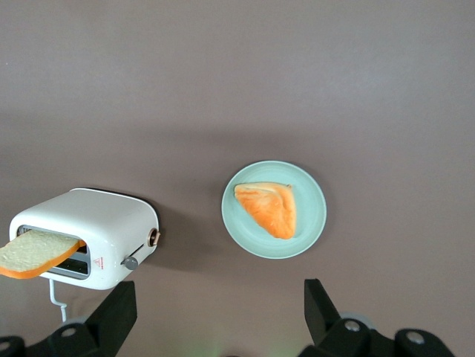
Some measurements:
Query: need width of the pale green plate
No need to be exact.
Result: Close to 201 mm.
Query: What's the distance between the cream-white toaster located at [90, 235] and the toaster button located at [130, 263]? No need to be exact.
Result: The distance is about 82 mm.
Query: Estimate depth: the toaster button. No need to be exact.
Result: Close to 495 mm.
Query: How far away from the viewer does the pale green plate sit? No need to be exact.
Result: It's about 548 mm away.
